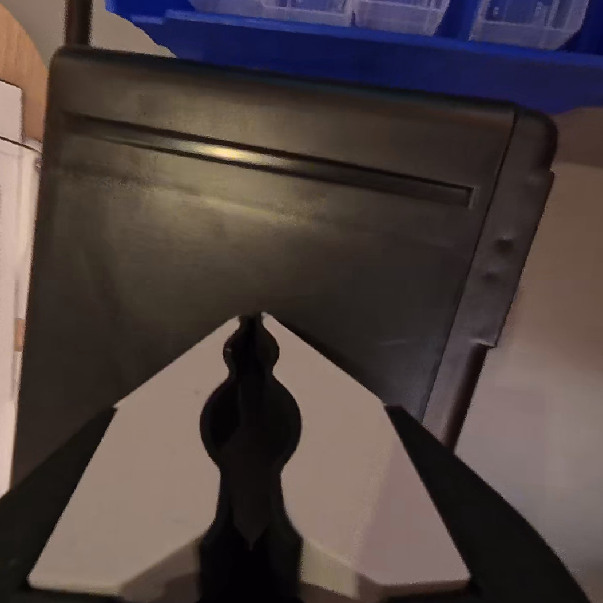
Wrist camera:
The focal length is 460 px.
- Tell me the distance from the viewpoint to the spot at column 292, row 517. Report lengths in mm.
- 69 millimeters
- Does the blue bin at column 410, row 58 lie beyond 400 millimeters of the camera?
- no
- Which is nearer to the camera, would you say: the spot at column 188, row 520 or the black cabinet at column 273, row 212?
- the spot at column 188, row 520
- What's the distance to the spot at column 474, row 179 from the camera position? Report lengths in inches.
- 5.7 inches
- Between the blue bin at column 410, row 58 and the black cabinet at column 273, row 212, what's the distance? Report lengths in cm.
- 18.3 centimeters
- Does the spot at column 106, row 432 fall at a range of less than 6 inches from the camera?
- yes
